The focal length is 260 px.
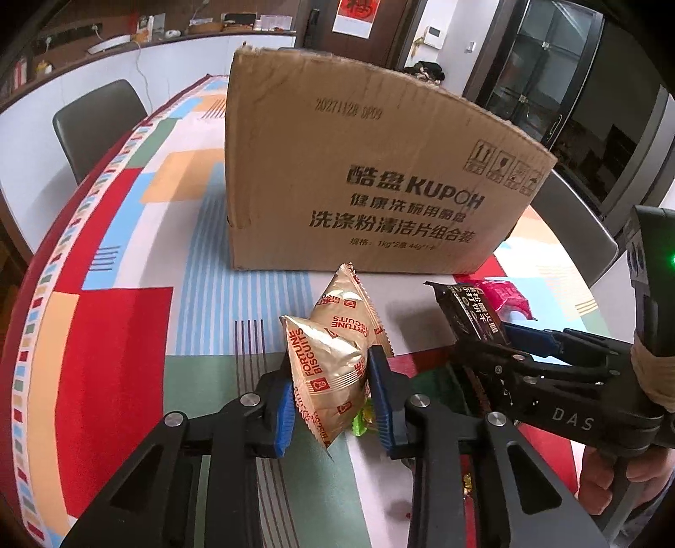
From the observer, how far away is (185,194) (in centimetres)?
23.2

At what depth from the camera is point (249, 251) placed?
170 millimetres

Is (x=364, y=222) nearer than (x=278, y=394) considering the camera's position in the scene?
No

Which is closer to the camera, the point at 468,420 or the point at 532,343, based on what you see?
the point at 468,420

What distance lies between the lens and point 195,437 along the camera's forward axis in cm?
6.2

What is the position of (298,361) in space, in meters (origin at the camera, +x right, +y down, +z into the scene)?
(-0.014, 0.029, 0.097)

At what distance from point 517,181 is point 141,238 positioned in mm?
316

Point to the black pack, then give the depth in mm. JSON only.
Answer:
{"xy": [470, 310], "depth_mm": 163}

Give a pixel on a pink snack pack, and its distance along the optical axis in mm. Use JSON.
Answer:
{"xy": [508, 297], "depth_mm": 198}

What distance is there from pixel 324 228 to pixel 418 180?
6.7 cm

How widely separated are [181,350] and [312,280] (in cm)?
11.0

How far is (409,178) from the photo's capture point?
140 millimetres

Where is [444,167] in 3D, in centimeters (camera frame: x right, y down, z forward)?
(6.6, -7.2, 13.4)

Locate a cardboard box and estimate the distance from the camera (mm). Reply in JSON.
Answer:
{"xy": [371, 168], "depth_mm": 132}

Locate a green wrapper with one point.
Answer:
(360, 422)

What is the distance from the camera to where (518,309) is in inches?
7.88

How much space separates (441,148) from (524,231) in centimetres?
36.8

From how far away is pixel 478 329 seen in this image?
0.508 feet

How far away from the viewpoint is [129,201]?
0.692ft

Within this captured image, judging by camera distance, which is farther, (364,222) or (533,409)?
(364,222)

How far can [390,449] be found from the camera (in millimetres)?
66
